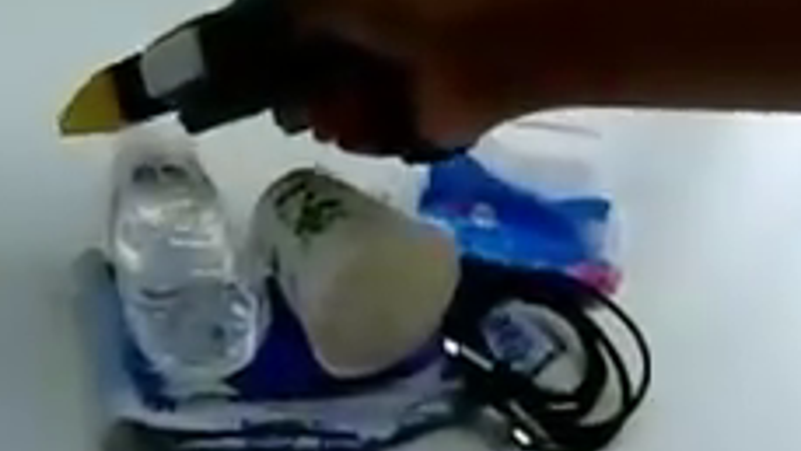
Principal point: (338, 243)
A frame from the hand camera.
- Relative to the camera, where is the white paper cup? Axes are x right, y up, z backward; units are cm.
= (-1.1, -0.4, -28.4)
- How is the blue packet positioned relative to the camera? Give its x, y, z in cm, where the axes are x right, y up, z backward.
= (8.7, 2.6, -45.0)
